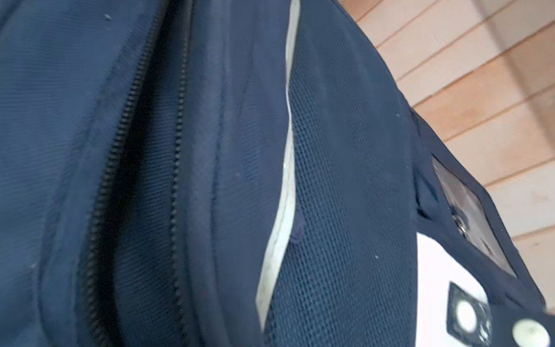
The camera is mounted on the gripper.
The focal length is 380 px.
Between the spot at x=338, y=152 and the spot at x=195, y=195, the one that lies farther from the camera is the spot at x=338, y=152.
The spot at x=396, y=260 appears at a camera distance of 16 centimetres.
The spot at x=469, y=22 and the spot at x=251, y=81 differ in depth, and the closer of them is the spot at x=251, y=81.
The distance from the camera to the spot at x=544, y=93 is 48 centimetres.
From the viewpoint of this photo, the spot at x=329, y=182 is 15 centimetres away.
